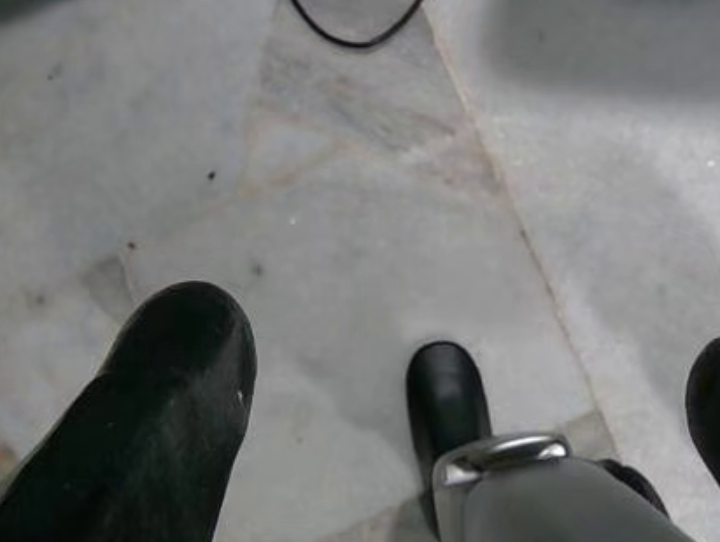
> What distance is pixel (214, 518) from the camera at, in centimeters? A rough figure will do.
Close to 9 centimeters.
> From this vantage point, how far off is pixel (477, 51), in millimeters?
Roughly 633 millimeters from the viewpoint.
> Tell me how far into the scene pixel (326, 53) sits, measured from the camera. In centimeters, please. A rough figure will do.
Maybe 64 centimeters.
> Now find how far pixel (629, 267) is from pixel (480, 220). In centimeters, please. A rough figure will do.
Around 14 centimeters.
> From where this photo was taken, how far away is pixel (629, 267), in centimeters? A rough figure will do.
It's roughly 61 centimeters from the lens.
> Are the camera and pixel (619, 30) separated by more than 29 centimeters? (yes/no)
yes
